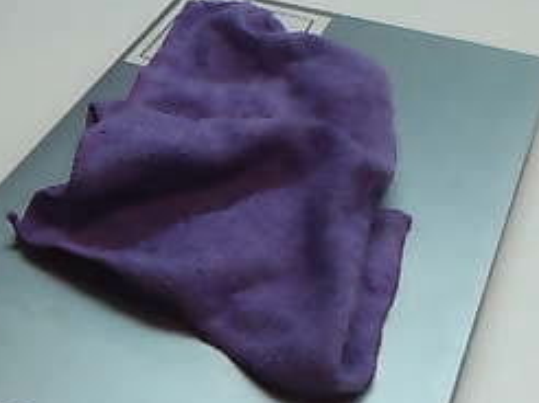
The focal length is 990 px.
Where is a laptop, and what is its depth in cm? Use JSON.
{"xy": [23, 351], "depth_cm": 39.2}
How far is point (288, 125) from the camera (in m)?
0.433
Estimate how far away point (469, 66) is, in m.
0.563
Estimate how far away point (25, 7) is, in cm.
63.6
